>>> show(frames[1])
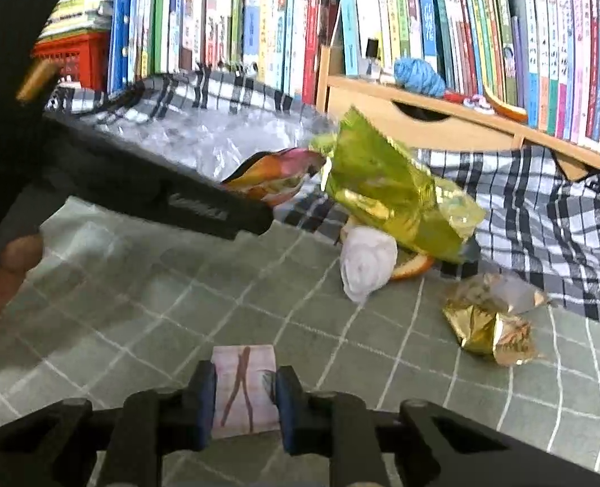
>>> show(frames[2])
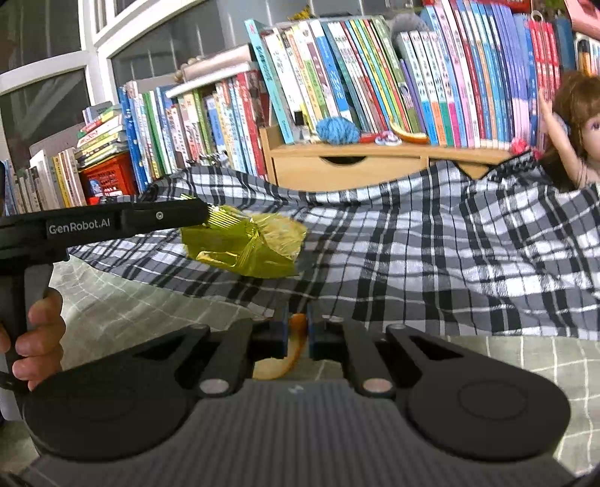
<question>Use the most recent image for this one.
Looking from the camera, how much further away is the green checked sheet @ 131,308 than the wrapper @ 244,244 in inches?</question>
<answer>around 2.3 inches</answer>
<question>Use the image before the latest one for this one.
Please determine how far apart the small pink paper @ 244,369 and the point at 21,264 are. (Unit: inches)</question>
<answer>around 4.0 inches</answer>
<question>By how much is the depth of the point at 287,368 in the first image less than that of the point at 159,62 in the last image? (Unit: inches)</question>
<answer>23.6 inches</answer>
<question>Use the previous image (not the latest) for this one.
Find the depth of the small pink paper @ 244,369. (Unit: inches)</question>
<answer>around 5.1 inches</answer>
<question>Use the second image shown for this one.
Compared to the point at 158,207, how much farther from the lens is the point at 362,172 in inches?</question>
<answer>around 10.0 inches</answer>
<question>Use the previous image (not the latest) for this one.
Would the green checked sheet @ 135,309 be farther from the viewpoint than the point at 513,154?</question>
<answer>no</answer>
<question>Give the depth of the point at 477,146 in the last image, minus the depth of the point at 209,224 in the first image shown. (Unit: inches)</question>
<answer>7.1 inches</answer>
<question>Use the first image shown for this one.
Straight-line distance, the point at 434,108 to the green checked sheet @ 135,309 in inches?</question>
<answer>around 15.8 inches</answer>
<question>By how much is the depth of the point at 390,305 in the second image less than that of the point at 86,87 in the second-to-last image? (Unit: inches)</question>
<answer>14.9 inches</answer>
